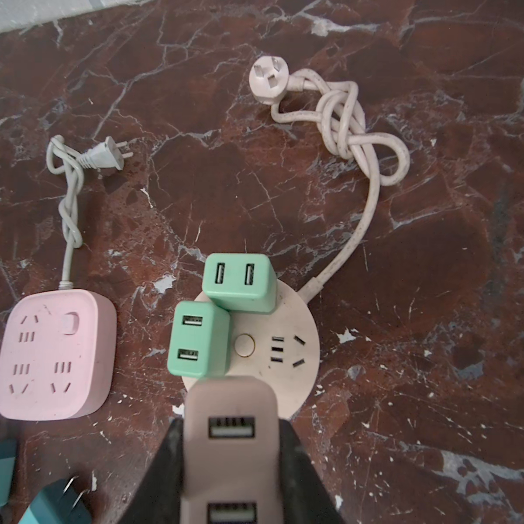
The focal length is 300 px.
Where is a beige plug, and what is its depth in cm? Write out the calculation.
Position in the image: (230, 432)
Edge pixels: (183, 450), (279, 450)
Apparent span = 279 − 183 = 96 px
Actual span ≈ 2.5 cm
Distance = focal length × actual span / apparent span = 300 × 2.5 / 96 = 7.8 cm
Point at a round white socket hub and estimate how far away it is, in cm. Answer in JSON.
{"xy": [277, 337], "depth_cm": 20.1}
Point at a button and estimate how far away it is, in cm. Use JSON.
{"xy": [70, 324], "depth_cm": 24.3}
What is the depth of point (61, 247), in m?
0.32
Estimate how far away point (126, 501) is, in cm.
22.5
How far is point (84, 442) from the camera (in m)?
0.25
